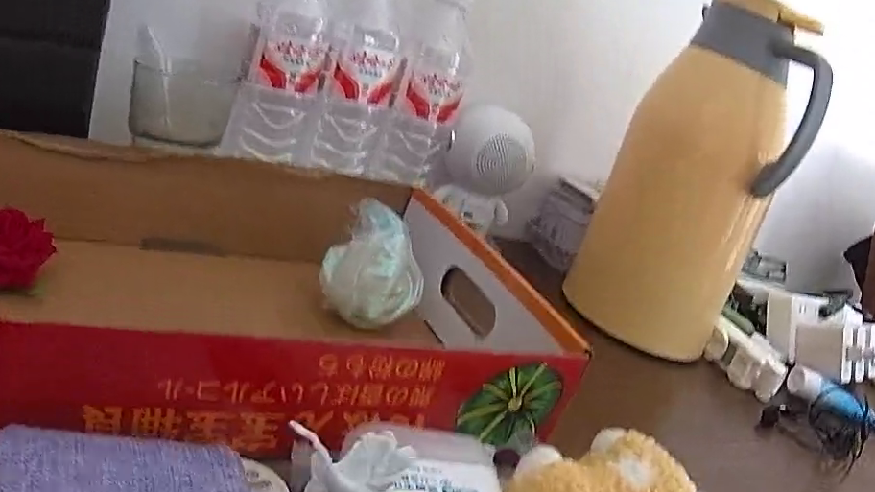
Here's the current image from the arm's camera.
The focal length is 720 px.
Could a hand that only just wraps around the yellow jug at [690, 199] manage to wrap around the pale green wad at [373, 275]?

Yes.

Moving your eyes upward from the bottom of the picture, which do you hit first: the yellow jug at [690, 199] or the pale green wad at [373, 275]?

The pale green wad.

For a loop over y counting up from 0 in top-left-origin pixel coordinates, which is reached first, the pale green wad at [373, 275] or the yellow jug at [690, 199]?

The yellow jug.

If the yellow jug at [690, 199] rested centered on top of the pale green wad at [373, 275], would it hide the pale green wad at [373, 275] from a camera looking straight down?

Yes.

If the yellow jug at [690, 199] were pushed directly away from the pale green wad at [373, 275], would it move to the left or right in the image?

Right.

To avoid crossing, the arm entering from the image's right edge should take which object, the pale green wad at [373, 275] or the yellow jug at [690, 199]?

The yellow jug.

